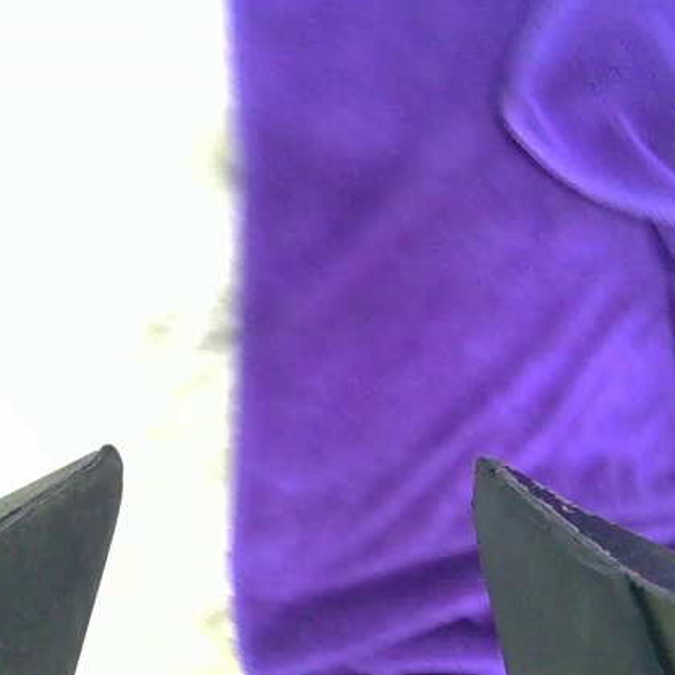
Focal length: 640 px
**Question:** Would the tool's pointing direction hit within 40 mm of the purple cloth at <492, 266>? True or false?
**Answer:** False

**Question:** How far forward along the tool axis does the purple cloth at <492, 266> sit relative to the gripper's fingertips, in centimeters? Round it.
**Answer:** 12 cm

